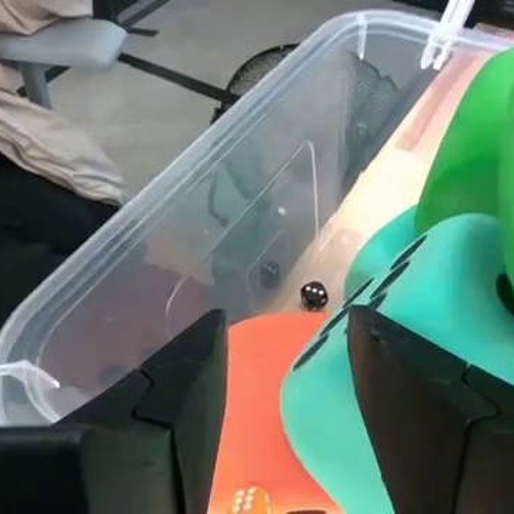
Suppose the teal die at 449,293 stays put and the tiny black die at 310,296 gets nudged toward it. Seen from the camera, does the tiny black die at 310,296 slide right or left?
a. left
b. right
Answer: b.
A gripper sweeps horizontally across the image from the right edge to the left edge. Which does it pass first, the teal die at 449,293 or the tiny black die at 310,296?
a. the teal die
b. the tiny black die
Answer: a.
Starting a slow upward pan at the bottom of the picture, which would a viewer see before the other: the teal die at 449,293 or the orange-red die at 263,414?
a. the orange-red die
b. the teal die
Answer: a.
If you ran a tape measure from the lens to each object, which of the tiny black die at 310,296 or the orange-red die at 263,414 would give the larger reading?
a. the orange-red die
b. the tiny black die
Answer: b.
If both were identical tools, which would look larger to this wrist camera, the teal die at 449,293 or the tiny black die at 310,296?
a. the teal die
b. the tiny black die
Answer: a.
